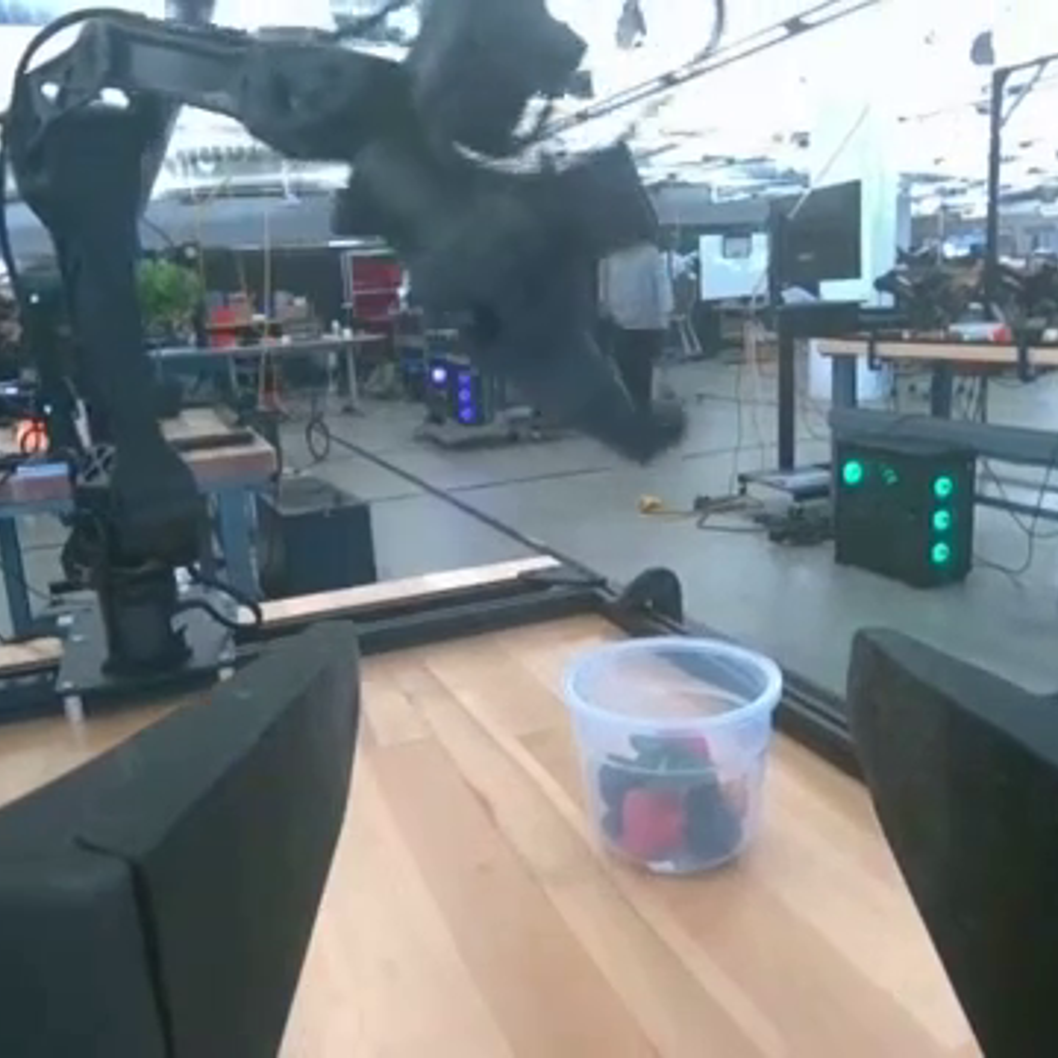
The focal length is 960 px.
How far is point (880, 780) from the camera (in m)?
0.099
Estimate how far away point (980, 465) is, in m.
3.380
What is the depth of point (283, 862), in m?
0.084
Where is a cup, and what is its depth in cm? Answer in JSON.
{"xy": [671, 747], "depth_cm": 41.9}
